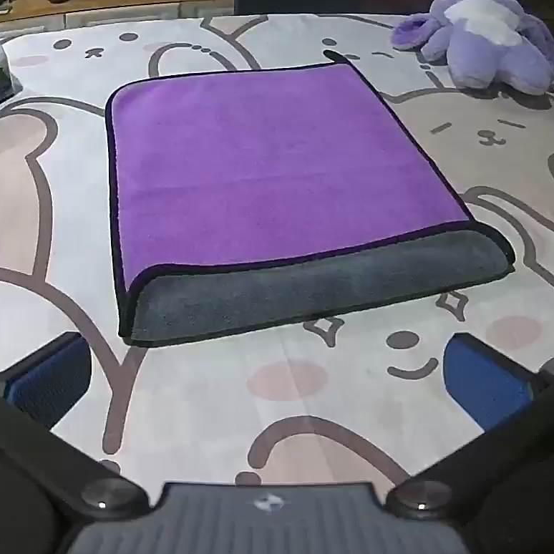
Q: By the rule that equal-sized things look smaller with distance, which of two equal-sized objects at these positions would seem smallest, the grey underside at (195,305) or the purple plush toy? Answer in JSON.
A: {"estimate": "the purple plush toy"}
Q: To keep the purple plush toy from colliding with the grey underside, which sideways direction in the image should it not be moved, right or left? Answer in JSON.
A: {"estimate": "left"}
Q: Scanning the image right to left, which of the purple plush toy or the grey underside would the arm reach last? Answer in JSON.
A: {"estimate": "the grey underside"}
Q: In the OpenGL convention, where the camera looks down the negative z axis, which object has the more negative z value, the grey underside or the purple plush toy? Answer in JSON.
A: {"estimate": "the purple plush toy"}
